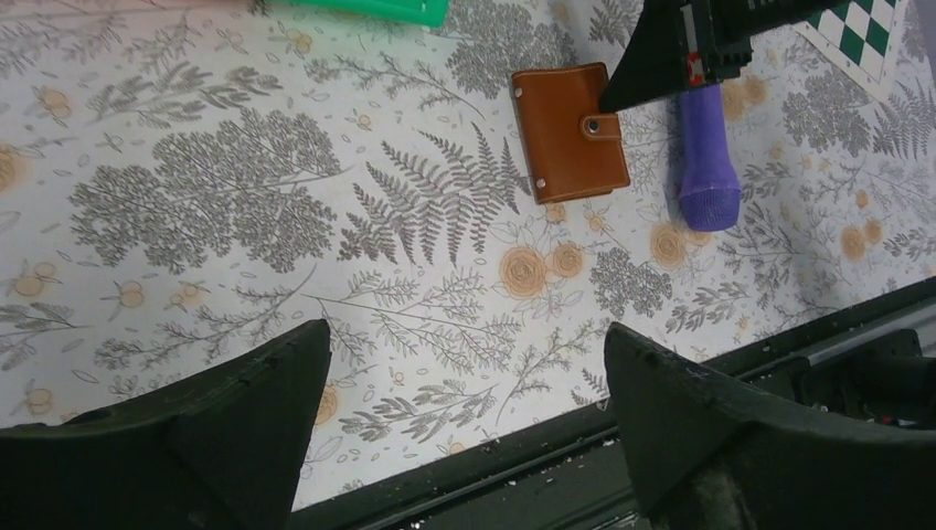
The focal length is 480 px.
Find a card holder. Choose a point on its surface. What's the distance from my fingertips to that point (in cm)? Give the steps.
Where the fingertips would meet: at (463, 330), depth ≈ 14.9 cm
Card holder: at (570, 135), depth ≈ 37.3 cm
Forward = object depth - fingertip depth = 37.3 - 14.9 = 22.4 cm
Right of the fingertips ≈ 8.1 cm
Down from the fingertips ≈ -12.5 cm
Total distance = √(forward² + right² + down²) = √(22.4² + 8.1² + (-12.5)²) = 26.9 cm
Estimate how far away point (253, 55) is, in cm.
30.7
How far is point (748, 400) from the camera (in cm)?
8.4
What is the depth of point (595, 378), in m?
0.379
